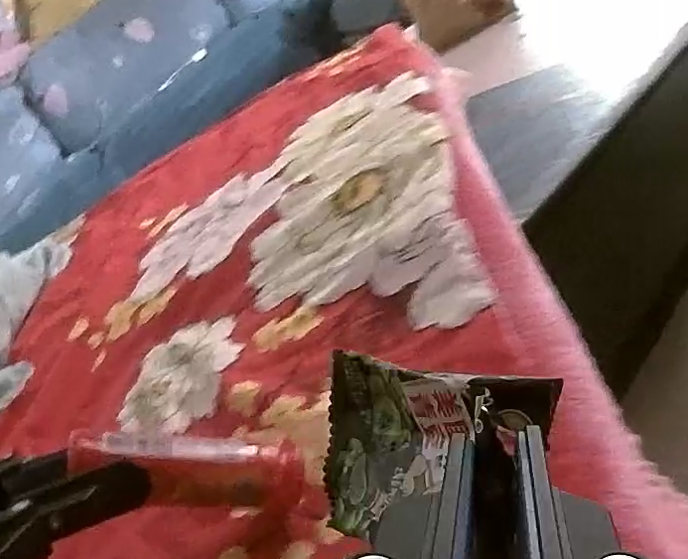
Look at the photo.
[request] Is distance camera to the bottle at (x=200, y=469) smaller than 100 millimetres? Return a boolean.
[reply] False
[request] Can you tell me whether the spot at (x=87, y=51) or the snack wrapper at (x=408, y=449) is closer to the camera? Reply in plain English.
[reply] The snack wrapper at (x=408, y=449) is closer.
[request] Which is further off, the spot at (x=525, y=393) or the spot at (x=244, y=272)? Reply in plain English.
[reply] Looks like the spot at (x=244, y=272).
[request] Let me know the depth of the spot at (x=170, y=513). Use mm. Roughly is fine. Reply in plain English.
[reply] Roughly 283 millimetres from the viewpoint.
